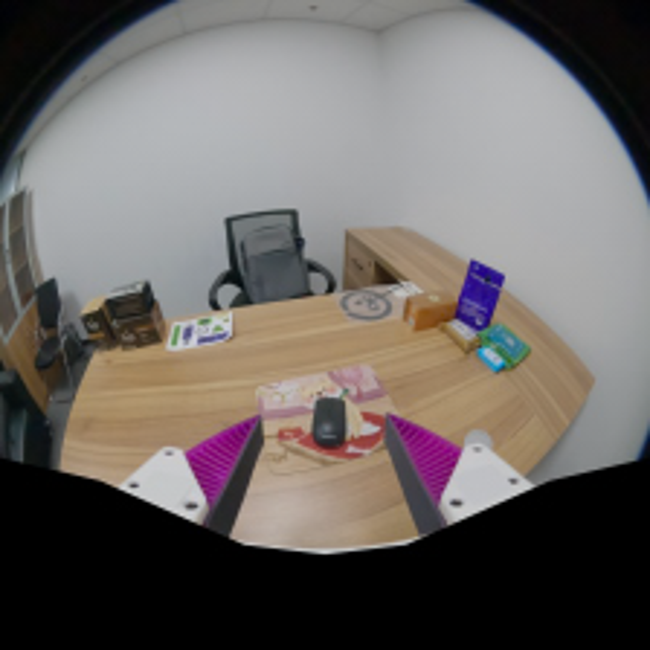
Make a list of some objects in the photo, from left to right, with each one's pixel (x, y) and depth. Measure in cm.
- black and brown box: [137, 332], 56.0 cm
- black mesh office chair: [236, 227], 127.4 cm
- gray backpack: [274, 268], 125.7 cm
- black computer mouse: [329, 413], 43.1 cm
- brown cardboard box: [422, 311], 64.5 cm
- brown cardboard box: [462, 335], 61.7 cm
- purple box: [483, 285], 62.5 cm
- small blue box: [488, 355], 56.5 cm
- green packet: [506, 343], 58.1 cm

